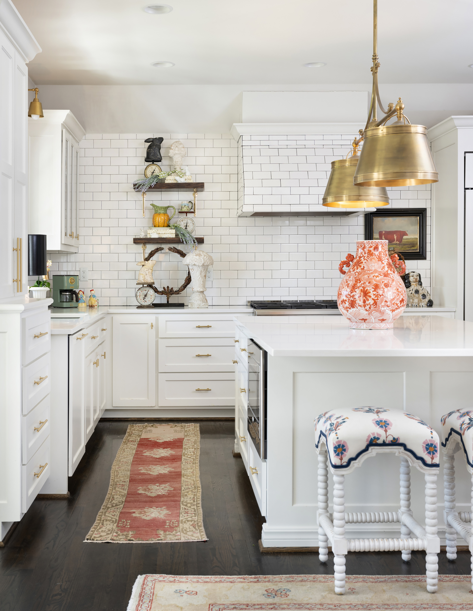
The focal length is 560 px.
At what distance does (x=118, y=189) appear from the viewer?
5283 millimetres

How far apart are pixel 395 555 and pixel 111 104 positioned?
13.7 ft

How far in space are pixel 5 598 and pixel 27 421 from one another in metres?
0.77

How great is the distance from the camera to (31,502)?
2732 mm

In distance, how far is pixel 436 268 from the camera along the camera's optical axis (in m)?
5.36

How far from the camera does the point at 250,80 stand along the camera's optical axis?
15.4 ft

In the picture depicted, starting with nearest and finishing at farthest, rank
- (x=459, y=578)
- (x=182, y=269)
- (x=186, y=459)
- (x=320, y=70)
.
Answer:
(x=459, y=578), (x=186, y=459), (x=320, y=70), (x=182, y=269)

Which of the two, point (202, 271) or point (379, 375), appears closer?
point (379, 375)

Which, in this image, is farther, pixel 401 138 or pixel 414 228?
pixel 414 228

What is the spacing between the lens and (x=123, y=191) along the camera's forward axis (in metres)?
5.29

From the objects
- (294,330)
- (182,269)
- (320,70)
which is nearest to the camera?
(294,330)

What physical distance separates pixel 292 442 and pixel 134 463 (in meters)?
1.59

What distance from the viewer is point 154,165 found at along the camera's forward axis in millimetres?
5203

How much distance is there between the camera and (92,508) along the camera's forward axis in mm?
2976

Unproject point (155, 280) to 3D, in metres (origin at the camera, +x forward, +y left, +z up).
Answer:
(5.36, 0.77, 0.23)

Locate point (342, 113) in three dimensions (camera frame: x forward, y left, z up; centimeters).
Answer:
(487, -93, 167)

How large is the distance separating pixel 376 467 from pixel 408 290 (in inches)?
120

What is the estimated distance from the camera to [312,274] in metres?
5.37

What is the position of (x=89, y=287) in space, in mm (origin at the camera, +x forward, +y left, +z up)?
(5319, 1390, 169)

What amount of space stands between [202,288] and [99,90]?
1.91 meters

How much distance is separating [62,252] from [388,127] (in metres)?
3.70

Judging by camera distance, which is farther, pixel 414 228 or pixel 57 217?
pixel 414 228

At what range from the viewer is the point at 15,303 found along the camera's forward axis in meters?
2.59
